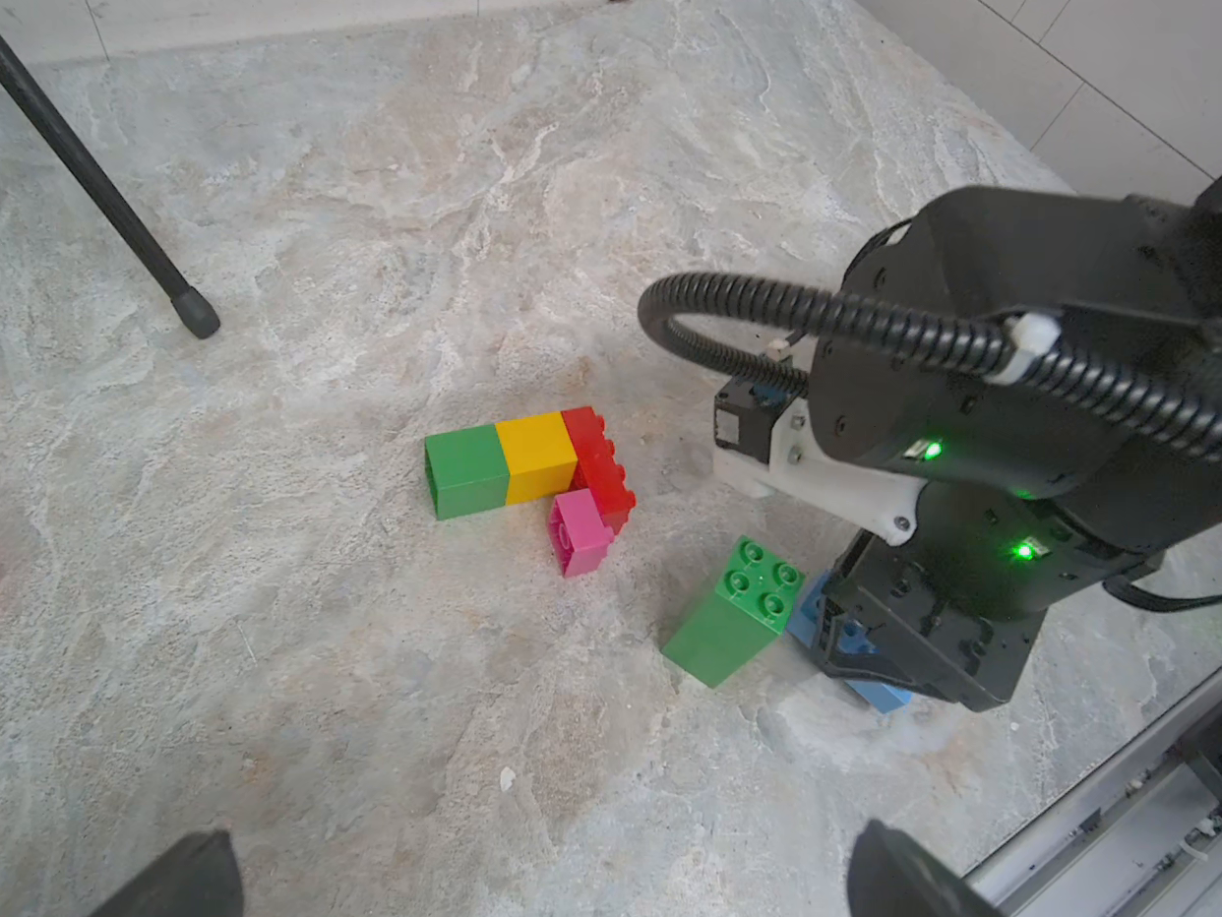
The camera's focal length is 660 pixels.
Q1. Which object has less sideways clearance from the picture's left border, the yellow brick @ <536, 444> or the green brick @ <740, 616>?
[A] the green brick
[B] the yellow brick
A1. B

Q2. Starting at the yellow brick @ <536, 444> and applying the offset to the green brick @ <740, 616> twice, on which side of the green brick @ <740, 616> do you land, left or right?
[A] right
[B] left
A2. A

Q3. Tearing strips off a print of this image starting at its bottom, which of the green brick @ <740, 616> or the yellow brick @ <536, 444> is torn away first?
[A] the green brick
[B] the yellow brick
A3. A

